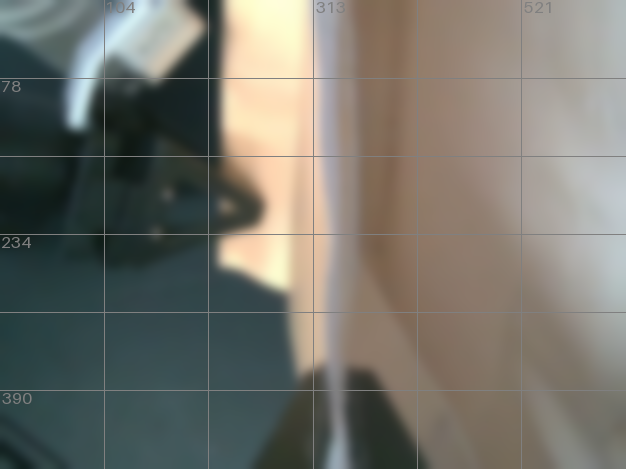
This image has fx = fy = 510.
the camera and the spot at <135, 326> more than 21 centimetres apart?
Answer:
Yes.
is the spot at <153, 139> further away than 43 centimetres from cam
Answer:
No.
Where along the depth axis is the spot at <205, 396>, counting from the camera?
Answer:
37.5 centimetres.
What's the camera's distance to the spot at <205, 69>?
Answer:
45.5 centimetres.
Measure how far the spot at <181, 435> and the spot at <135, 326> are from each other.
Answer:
9.0 centimetres.
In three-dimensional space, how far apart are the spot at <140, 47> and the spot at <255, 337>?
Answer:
22.1 centimetres.
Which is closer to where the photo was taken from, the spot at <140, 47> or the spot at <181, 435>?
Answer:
The spot at <140, 47>.
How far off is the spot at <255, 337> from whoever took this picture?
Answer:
38.1 centimetres.
